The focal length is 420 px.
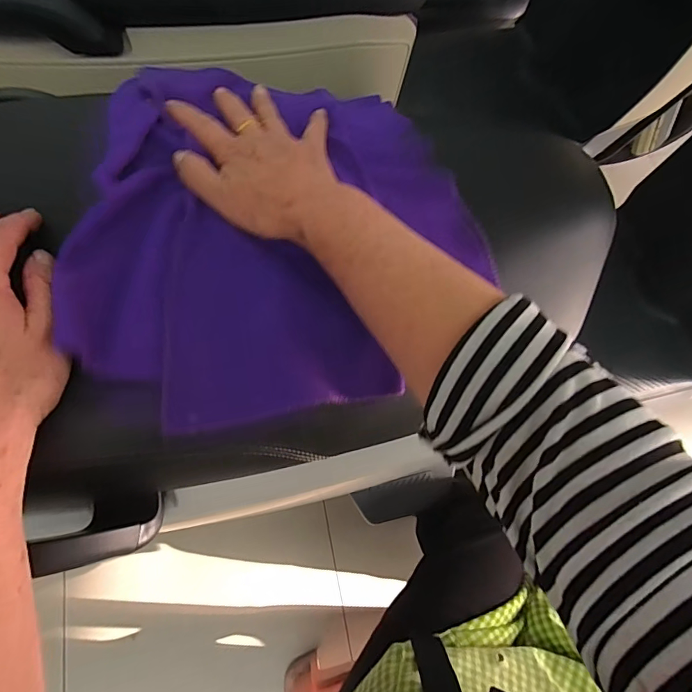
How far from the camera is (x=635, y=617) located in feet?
0.52

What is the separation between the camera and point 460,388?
0.22 m

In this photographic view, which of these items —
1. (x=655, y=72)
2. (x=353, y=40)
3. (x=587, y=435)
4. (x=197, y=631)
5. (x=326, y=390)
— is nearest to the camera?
(x=587, y=435)

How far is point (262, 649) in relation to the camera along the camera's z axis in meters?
0.91

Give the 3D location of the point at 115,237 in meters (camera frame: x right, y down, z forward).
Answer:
(-0.147, -0.069, 0.269)

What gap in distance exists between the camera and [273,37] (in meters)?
0.65

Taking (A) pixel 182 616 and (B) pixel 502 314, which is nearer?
(B) pixel 502 314

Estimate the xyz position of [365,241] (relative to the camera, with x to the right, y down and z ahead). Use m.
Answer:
(0.012, -0.062, 0.250)

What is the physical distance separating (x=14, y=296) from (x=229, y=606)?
0.94m

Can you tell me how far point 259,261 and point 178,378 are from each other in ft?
0.31

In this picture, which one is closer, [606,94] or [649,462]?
[649,462]

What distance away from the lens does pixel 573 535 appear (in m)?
0.18

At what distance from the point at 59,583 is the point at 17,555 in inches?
37.15

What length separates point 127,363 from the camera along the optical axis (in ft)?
0.82

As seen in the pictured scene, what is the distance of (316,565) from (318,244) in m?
0.92

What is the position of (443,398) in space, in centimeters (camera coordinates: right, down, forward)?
(5.4, 2.9, 23.0)

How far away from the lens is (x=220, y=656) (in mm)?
915

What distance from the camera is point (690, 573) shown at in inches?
6.06

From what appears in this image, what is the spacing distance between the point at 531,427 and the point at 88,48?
2.001 feet

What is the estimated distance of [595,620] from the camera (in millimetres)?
170

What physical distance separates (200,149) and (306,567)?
3.089 feet

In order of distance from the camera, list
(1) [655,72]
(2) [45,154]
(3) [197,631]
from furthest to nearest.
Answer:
(3) [197,631], (1) [655,72], (2) [45,154]
